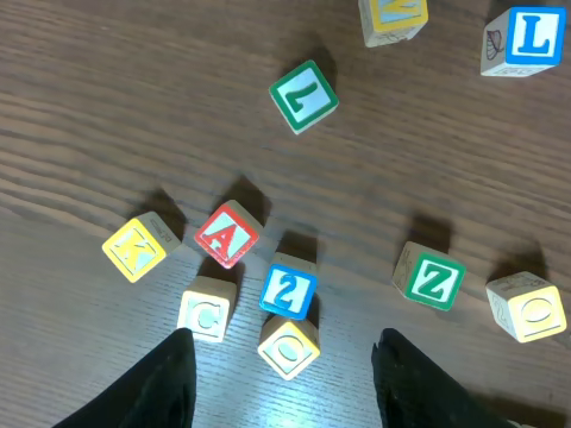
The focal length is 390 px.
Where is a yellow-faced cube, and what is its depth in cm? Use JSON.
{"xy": [290, 345], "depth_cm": 23.9}
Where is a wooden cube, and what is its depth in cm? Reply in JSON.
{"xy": [427, 277], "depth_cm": 22.9}
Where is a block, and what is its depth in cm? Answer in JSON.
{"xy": [522, 46], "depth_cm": 20.9}
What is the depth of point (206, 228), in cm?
23.0
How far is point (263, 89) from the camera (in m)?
0.247
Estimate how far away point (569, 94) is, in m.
0.239
